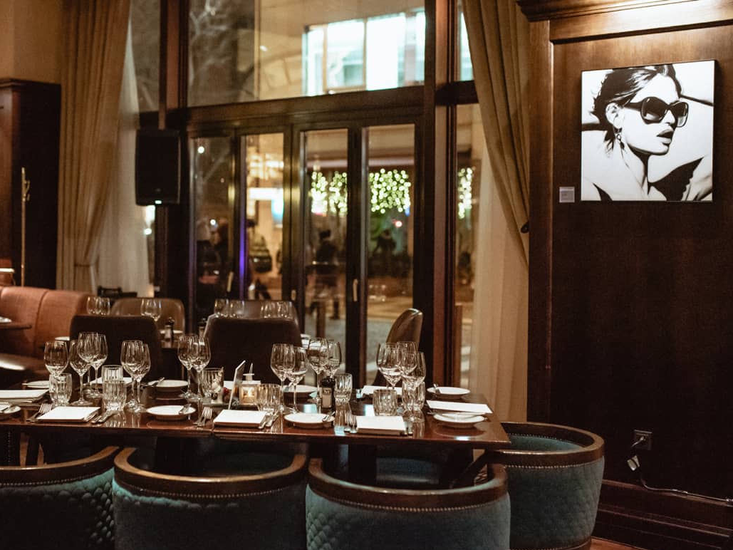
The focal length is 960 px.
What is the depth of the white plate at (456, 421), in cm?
330.3
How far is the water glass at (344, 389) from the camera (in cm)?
356.6
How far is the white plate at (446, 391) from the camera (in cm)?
398.2
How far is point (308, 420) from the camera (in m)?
3.248
